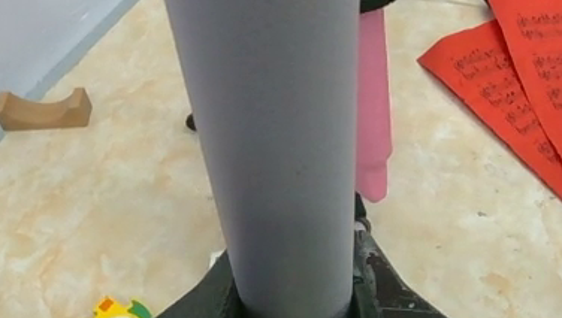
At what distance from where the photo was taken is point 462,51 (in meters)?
0.581

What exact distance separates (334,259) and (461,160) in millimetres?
435

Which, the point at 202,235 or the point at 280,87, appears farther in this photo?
the point at 202,235

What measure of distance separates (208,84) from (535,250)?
43.1cm

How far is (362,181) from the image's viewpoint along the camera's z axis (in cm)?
40.4

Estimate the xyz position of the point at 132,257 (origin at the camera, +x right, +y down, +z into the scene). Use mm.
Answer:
(-109, 73, 477)

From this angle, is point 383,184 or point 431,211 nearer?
point 383,184

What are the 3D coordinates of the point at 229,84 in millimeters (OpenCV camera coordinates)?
(-5, -8, 69)

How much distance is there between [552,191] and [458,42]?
0.176 meters

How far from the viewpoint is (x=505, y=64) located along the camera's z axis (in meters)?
0.568

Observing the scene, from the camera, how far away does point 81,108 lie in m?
0.563

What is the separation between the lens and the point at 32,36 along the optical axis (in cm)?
61.6

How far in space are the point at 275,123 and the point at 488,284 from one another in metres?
0.402

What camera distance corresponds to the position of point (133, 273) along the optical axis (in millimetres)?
468

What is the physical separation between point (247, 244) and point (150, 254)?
403 mm

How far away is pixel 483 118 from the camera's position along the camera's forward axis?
52.9 cm

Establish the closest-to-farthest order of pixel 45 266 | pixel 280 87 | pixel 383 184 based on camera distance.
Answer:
pixel 280 87, pixel 383 184, pixel 45 266

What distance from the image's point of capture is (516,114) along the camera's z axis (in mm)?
530

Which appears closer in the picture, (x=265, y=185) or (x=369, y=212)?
(x=265, y=185)

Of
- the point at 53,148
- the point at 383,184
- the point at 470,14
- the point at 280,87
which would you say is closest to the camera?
the point at 280,87

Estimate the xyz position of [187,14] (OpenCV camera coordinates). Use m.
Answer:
(-0.009, -0.014, 0.065)

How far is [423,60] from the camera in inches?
22.78

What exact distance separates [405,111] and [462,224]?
12.1cm
